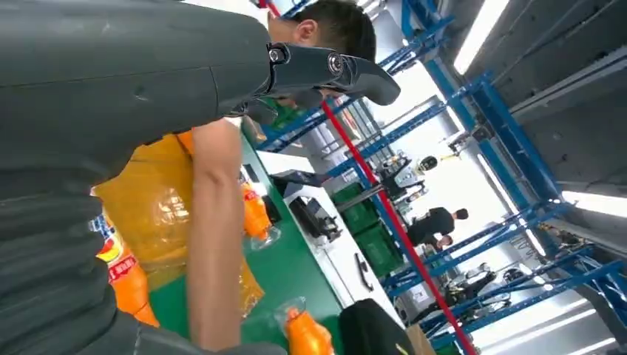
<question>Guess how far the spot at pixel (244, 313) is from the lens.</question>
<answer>roughly 49.0 cm</answer>
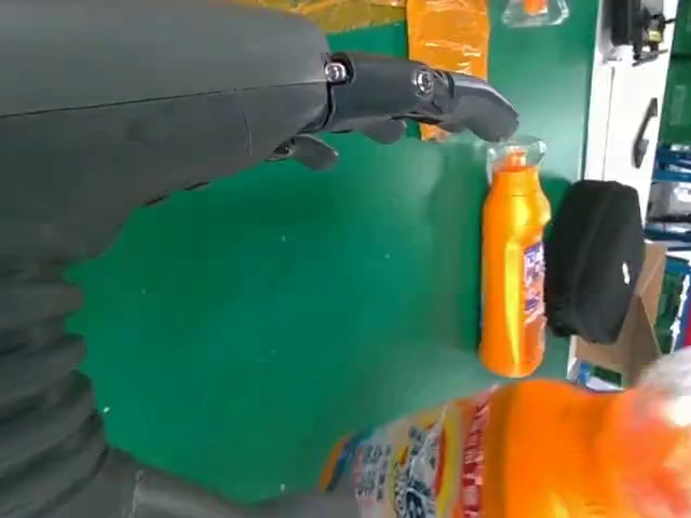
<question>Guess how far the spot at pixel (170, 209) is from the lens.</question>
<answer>roughly 27.6 cm</answer>
